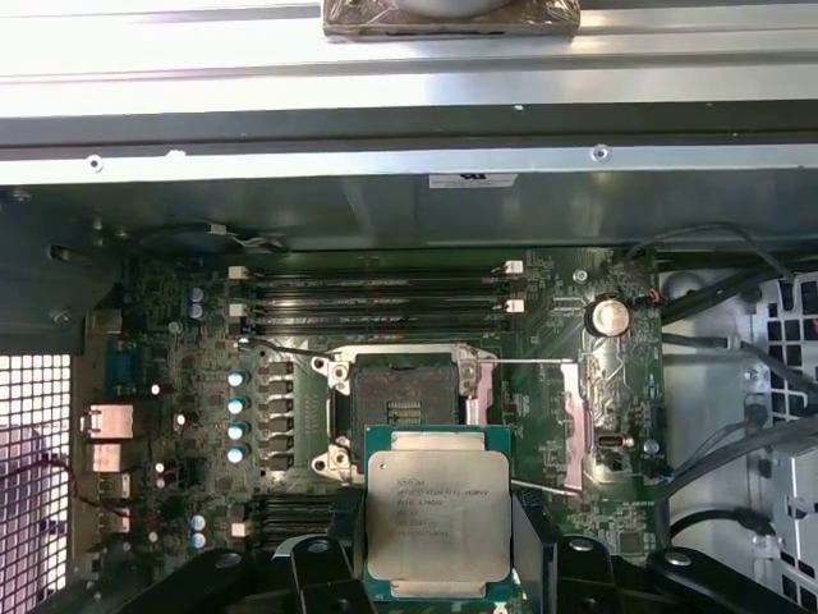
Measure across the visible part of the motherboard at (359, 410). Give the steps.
Actual size ≈ 29.9 cm
Edges: (95, 419), (662, 401)
Size in pixels = √((662 - 95)² + (419 - 401)²) = 567 px
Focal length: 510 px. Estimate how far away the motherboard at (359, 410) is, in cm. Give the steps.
Depth = focal length × actual size / size in pixels = 510 × 29.9 / 567 = 26.9 cm
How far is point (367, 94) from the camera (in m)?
0.309
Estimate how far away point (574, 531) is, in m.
0.269
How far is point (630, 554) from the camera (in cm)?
27.3
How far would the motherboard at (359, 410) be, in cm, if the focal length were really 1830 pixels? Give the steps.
Depth = focal length × actual size / size in pixels = 1830 × 29.9 / 567 = 96.5 cm
